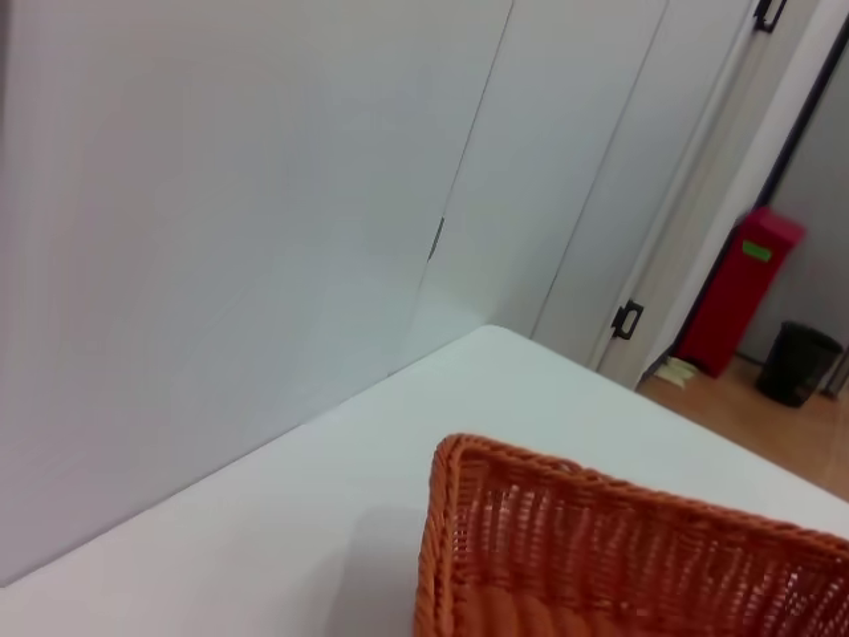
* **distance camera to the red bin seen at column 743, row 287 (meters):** 3.25
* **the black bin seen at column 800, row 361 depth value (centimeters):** 331
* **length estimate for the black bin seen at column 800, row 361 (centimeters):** 33
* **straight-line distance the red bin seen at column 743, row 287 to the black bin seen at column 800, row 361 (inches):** 16
